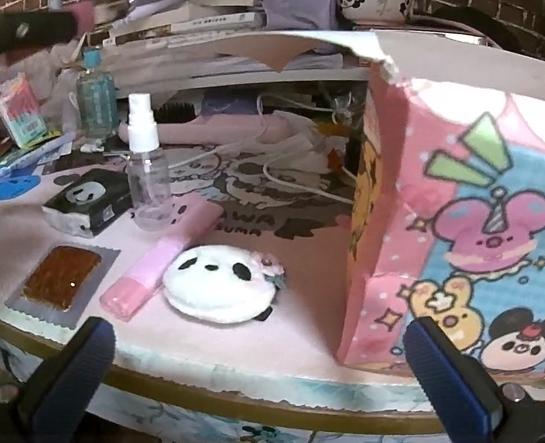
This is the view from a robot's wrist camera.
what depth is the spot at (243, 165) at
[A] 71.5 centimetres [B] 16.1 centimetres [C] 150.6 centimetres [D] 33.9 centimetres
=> [D]
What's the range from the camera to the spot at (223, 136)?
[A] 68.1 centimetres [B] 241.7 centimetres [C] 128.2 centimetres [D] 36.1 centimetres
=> [D]
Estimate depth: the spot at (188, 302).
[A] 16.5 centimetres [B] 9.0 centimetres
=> [A]
